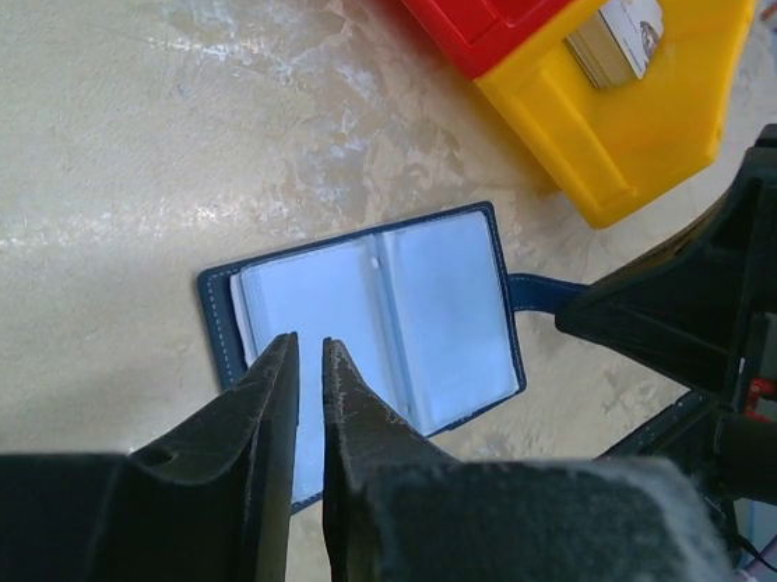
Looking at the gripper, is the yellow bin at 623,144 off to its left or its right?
right
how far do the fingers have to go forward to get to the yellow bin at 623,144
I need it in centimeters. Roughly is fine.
18 centimeters
